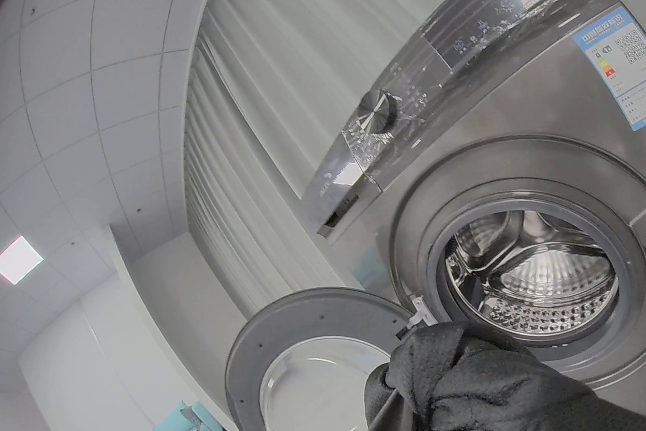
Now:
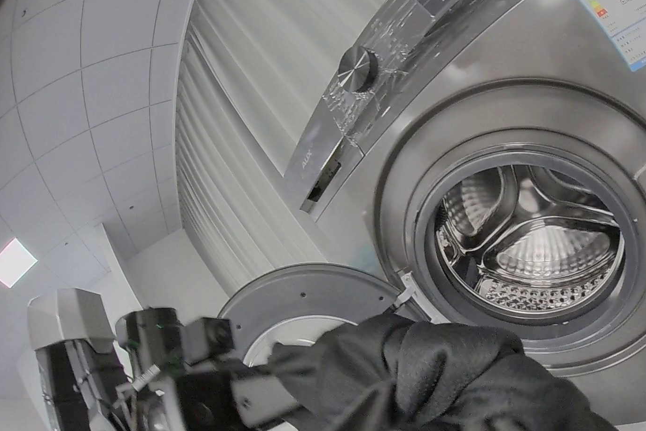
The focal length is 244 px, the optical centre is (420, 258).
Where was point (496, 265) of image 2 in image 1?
[501, 284]
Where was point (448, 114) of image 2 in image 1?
[462, 161]
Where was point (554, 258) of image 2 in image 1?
[556, 279]
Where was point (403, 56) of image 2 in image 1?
[421, 104]
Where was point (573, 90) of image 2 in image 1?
[577, 146]
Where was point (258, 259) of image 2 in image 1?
[266, 268]
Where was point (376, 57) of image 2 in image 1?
[395, 101]
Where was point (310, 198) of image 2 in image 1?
[327, 224]
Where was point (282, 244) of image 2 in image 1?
[290, 254]
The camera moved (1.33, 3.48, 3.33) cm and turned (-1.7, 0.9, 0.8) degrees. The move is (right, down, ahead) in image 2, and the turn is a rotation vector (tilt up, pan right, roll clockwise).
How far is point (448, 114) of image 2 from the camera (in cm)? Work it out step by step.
Same point in image 1: (462, 161)
Lens distortion: too large to triangulate
Estimated depth ≈ 25.6 cm
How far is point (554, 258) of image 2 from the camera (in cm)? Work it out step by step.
Same point in image 1: (556, 279)
Lens distortion: too large to triangulate
Estimated depth ≈ 58.0 cm
